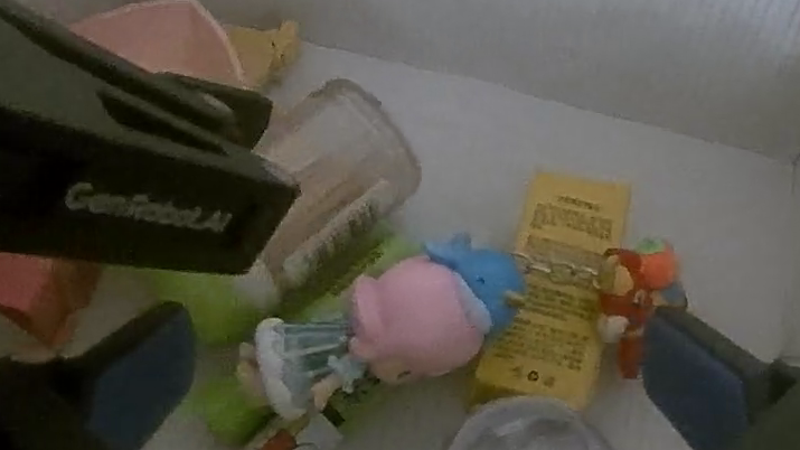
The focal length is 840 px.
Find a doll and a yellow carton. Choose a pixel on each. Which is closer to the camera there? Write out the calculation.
Doll: at (417, 319), depth: about 19.3 cm
Yellow carton: at (573, 218), depth: about 23.6 cm
Comparison: 19.3 < 23.6
Closer to the camera: doll
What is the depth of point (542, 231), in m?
0.233
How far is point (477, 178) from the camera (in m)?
0.279
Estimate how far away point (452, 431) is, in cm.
22.5
